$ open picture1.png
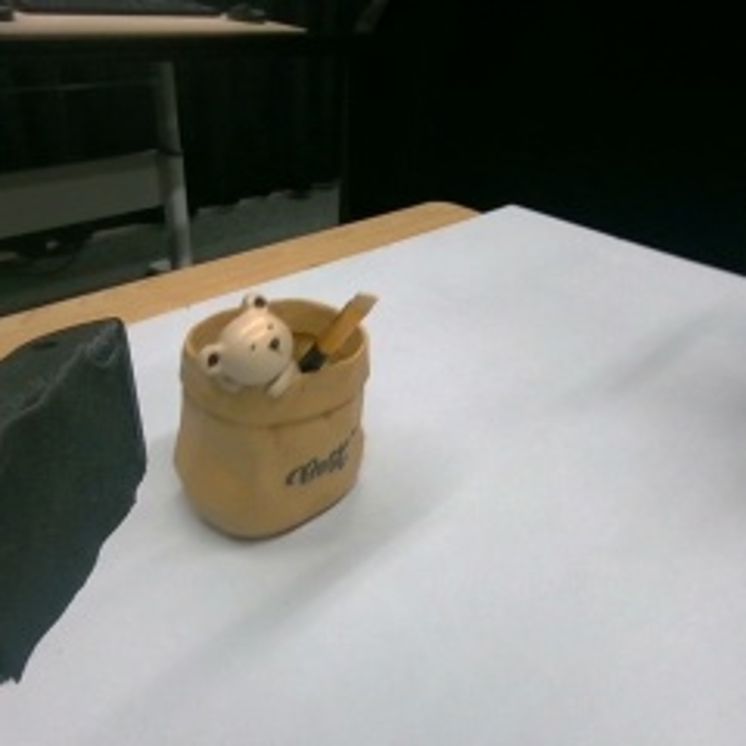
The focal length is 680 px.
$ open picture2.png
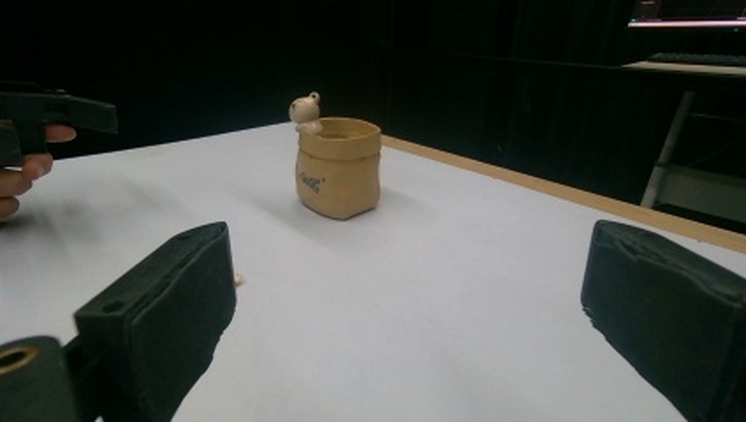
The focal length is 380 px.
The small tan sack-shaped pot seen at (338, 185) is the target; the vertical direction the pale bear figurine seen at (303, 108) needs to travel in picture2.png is down.
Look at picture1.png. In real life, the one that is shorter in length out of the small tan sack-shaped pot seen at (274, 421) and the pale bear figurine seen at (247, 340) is the pale bear figurine.
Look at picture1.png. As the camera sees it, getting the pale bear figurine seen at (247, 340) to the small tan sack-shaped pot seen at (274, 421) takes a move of 0.5 centimeters to the right, 3.0 centimeters down and 2.4 centimeters forward.
